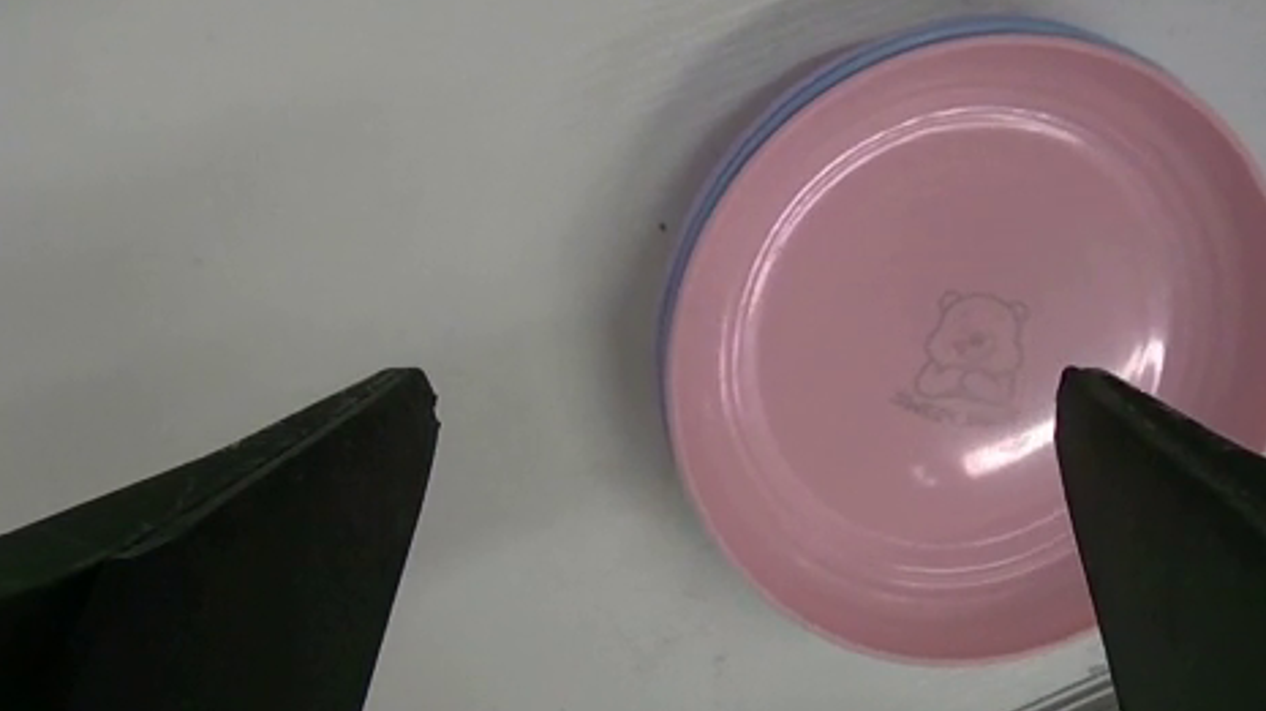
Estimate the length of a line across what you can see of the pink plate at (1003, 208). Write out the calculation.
Physical span ~ 19.3 cm
Edge pixels: (747, 573), (1198, 100)
Span in the image = sqrt((1198 - 747)**2 + (573 - 100)**2) = 654 px
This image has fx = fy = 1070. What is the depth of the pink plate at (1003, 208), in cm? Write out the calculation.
Distance = focal length * physical span / span in the image = 1070 * 19.3 / 654 = 31.6 cm
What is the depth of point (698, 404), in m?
0.31
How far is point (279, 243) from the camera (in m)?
0.30
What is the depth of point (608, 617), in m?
0.36
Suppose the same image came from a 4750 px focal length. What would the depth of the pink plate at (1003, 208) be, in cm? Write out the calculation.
Distance = focal length * physical span / span in the image = 4750 * 19.3 / 654 = 140.2 cm
